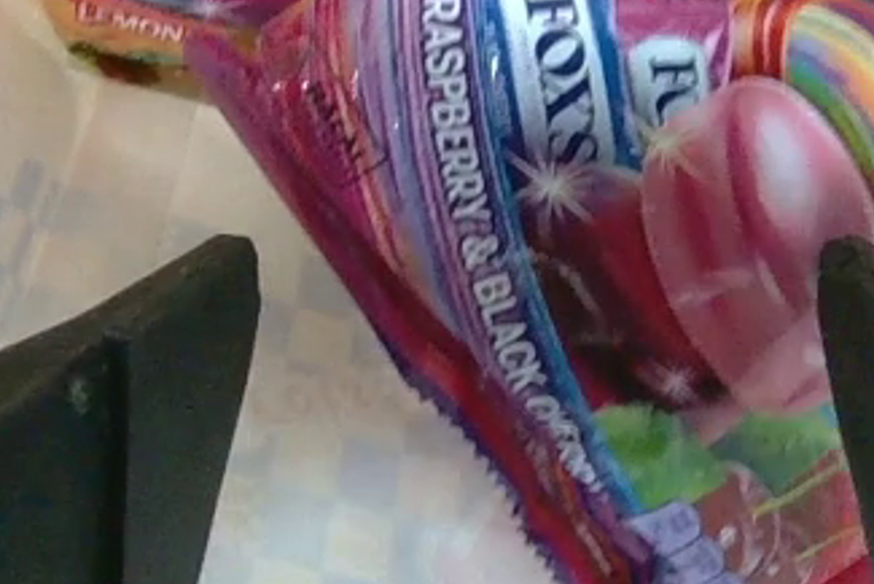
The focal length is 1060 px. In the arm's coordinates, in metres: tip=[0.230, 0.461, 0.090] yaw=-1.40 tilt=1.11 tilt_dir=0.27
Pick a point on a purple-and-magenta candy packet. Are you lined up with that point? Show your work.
Purple-and-magenta candy packet: at (716, 235)
Where the gripper would land, going straight down: (536, 253)
Offset right in the image ≈ 0.025 m
Offset up in the image ≈ 0.001 m
Image right, in the arm's axes = (cos(yaw), sin(yaw)) = (cos(-1.40), sin(-1.40)) = (0.170, -0.985)
Image up, in the arm's axes = (-sin(yaw), cos(yaw)) = (0.985, 0.170)
Move = offset right × image right + offset up × image up = 0.025 × (0.170, -0.985) + 0.001 × (0.985, 0.170) = (0.005, -0.024) m
New position = tip + move = (0.230, 0.461) + (0.005, -0.024) = (0.235, 0.437) m
Distance to move = √(0.005² + (-0.024)²) = 0.025 m
Lined up (within 0.02 m)? 0.025 ≥ 0.02, so no
